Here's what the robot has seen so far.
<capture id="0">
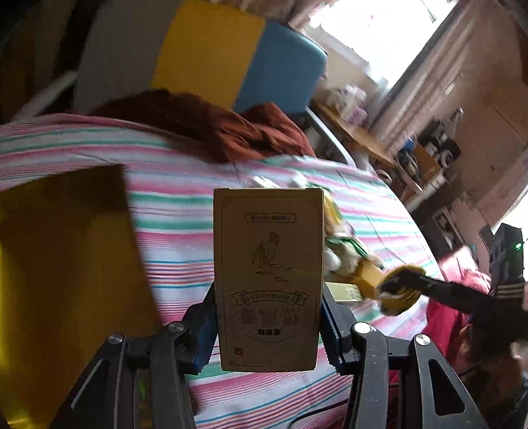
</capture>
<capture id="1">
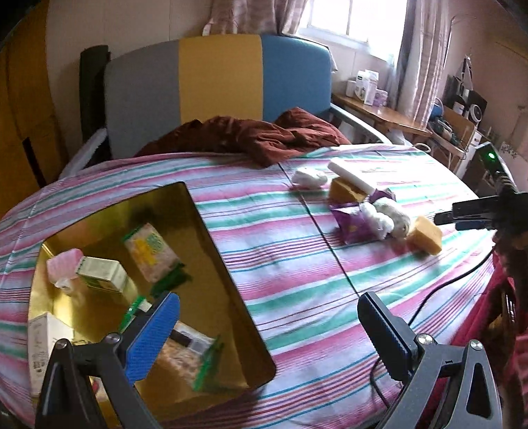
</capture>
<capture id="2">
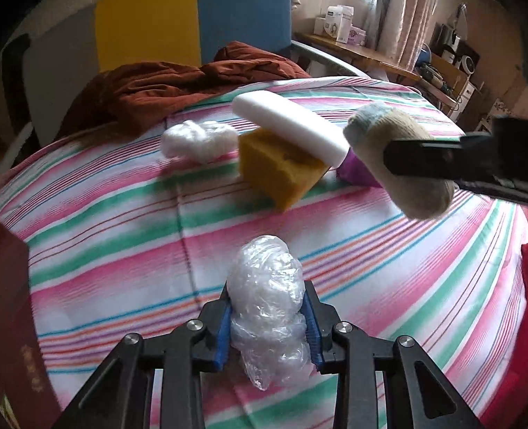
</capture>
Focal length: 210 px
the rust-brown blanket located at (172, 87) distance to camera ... 221 mm
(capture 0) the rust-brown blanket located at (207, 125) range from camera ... 384 mm
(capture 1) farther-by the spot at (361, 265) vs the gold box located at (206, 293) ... 39 mm
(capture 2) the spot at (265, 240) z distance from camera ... 111 mm
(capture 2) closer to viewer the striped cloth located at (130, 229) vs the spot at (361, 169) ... the striped cloth located at (130, 229)
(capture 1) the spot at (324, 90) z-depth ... 947 mm
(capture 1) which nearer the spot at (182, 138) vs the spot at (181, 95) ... the spot at (182, 138)
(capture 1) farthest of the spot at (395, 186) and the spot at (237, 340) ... the spot at (395, 186)
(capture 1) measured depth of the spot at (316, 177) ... 369 mm
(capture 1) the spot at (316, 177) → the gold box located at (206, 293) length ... 264 mm
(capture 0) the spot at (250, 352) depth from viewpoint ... 89 mm
